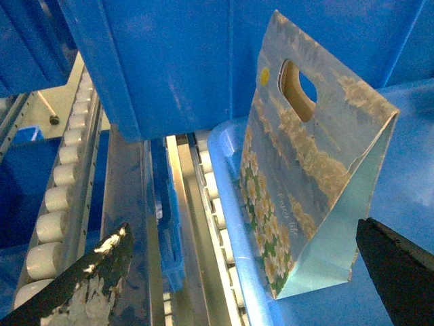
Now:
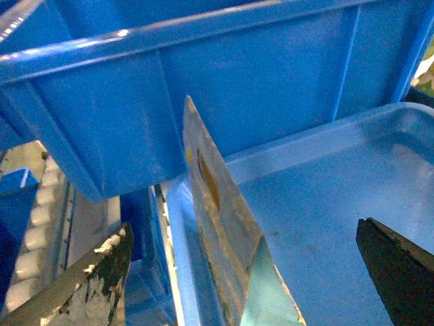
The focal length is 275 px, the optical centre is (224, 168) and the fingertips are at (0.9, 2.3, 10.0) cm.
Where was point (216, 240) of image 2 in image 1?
[291, 160]
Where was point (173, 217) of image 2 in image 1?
[216, 164]
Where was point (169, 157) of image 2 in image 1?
[205, 109]
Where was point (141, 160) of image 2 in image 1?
[179, 109]
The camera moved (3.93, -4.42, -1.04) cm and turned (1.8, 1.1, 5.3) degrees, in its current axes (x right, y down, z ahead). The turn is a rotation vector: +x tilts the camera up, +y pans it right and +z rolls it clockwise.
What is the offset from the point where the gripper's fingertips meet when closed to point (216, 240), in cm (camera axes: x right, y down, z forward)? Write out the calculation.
In image 1: (291, 160)
Lens distortion: small
Corrected for the turn = (291, 160) rotated by (-1.8, -1.1, -5.3) degrees = (285, 163)
Parallax in y = 163 - 240 = -77 px
Pixels from centre = 163 - 168 = -5 px
Depth = (focal length × move down - pixels from centre × move ahead) / parallax = (275 × (-4.42) - (-5) × (-1.04)) / (-77) = (-1215.5 - 5.2) / (-77) = -1220.7 / (-77) = 15.9 cm
Right of the camera = (x - centre x) × depth / focal length = (216 - 224) × 15.9 / 275 = -0.5 cm
Down from the camera = (y - centre y) × depth / focal length = (240 - 168) × 15.9 / 275 = 4.2 cm
Offset = (right, down, depth) - fingertips = (-0.5, 4.2, 15.9) - (0.9, 2.3, 10.0) = (-1.4, 1.9, 5.9) cm
Between the fingers? no
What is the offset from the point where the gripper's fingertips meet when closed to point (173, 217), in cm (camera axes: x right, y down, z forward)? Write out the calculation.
In image 1: (216, 164)
Lens distortion: small
Corrected for the turn = (216, 164) rotated by (-1.8, -1.1, -5.3) degrees = (211, 174)
Parallax in y = 174 - 217 = -43 px
Pixels from centre = 174 - 168 = 6 px
Depth = (focal length × move down - pixels from centre × move ahead) / parallax = (275 × (-4.42) - 6 × (-1.04)) / (-43) = (-1215.5 - (-6.24)) / (-43) = -1209.26 / (-43) = 28.1 cm
Right of the camera = (x - centre x) × depth / focal length = (173 - 224) × 28.1 / 275 = -5.2 cm
Down from the camera = (y - centre y) × depth / focal length = (217 - 168) × 28.1 / 275 = 5.0 cm
Offset = (right, down, depth) - fingertips = (-5.2, 5.0, 28.1) - (0.9, 2.3, 10.0) = (-6.1, 2.7, 18.1) cm
Between the fingers? no
